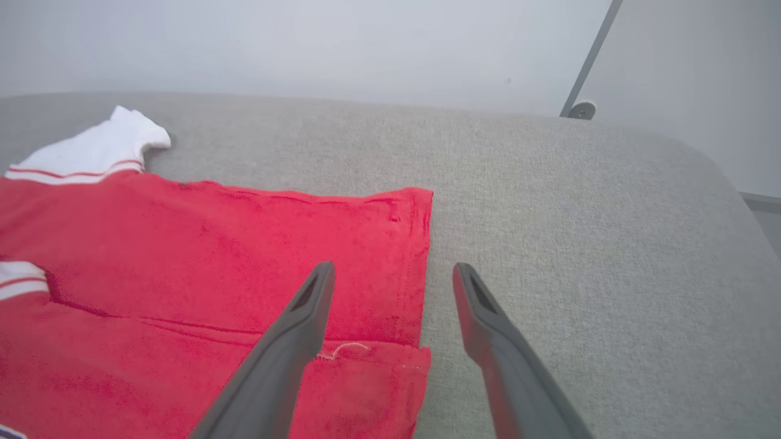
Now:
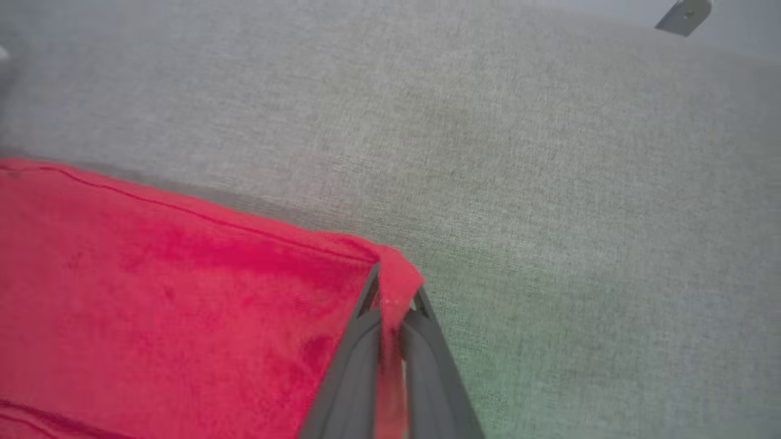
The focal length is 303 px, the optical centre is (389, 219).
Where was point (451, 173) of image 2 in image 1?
[428, 179]
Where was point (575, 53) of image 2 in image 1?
[490, 126]
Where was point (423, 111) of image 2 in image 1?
[409, 154]
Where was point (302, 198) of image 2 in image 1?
[345, 194]
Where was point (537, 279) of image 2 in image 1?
[483, 224]
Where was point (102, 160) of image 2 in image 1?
[225, 183]
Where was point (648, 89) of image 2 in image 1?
[535, 138]
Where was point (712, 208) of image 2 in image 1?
[584, 188]
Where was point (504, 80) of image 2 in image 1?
[452, 139]
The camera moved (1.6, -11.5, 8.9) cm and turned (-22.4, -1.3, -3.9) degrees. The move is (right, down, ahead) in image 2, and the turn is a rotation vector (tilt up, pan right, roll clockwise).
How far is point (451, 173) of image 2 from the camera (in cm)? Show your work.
In image 1: (428, 179)
Lens distortion: small
With the camera's turn undone = (428, 179) rotated by (22.4, 1.3, 3.9) degrees = (449, 48)
Disparity in y = 48 − 173 = -125 px
Pixels from centre = 48 − 219 = -171 px
Depth = (focal length × move down − pixels from centre × move ahead) ÷ disparity = (303 × (-11.5) − (-171) × 8.9) ÷ (-125) = (-3484.5 − (-1521.9)) ÷ (-125) = -1962.6 ÷ (-125) = 15.7 cm
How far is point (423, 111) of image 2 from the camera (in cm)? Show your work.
In image 1: (409, 154)
Lens distortion: small
With the camera's turn undone = (409, 154) rotated by (22.4, 1.3, 3.9) degrees = (430, 13)
Disparity in y = 13 − 111 = -98 px
Pixels from centre = 13 − 219 = -206 px
Depth = (focal length × move down − pixels from centre × move ahead) ÷ disparity = (303 × (-11.5) − (-206) × 8.9) ÷ (-98) = (-3484.5 − (-1833.4)) ÷ (-98) = -1651.1 ÷ (-98) = 16.8 cm
